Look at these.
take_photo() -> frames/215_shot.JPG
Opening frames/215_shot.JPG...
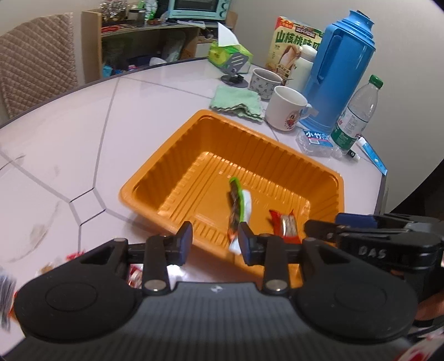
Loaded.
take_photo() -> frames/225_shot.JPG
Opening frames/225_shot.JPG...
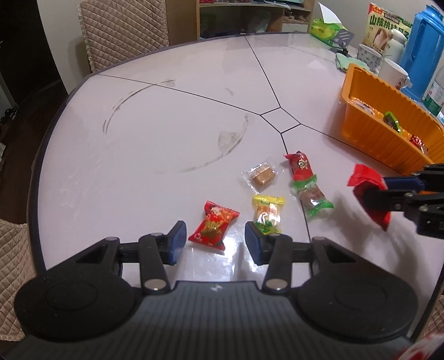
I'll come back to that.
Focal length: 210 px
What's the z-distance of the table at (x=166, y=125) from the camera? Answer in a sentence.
The picture puts the table at (x=166, y=125) at a depth of 10.9 inches.
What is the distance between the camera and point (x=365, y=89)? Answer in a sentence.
The distance between the lens and point (x=365, y=89) is 12.7 inches.
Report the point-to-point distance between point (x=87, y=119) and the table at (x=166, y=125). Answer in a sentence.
The segment joining point (x=87, y=119) and the table at (x=166, y=125) has a length of 5.9 inches.
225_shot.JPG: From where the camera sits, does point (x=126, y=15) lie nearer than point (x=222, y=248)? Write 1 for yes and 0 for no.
0
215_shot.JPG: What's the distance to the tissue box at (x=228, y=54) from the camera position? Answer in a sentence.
The picture puts the tissue box at (x=228, y=54) at a depth of 22.9 inches.
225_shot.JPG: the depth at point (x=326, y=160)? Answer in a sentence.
Point (x=326, y=160) is at a depth of 9.7 inches.
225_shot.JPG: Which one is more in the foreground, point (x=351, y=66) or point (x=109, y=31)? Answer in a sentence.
Checking point (x=351, y=66) against point (x=109, y=31), the one with less depth is point (x=351, y=66).
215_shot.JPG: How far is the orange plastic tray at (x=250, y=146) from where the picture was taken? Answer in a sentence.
Along the camera's viewing axis, the orange plastic tray at (x=250, y=146) is 13.3 inches out.
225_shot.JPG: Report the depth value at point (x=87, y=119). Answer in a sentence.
Point (x=87, y=119) has a depth from the camera of 11.5 inches.
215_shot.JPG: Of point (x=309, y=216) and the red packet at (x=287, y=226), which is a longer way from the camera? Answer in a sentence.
In terms of distance to the camera, between point (x=309, y=216) and the red packet at (x=287, y=226) the larger belongs to point (x=309, y=216).
